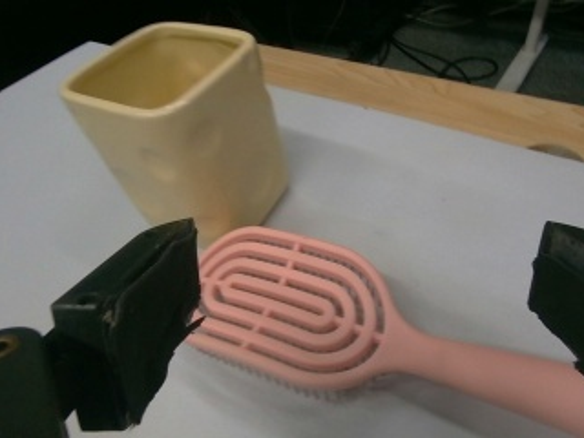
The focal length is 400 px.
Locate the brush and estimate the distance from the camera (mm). (x=303, y=302), 193 mm
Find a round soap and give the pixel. I don't see the round soap anywhere in the frame.
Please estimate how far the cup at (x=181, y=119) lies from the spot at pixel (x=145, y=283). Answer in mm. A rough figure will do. Roughly 126 mm in a straight line.
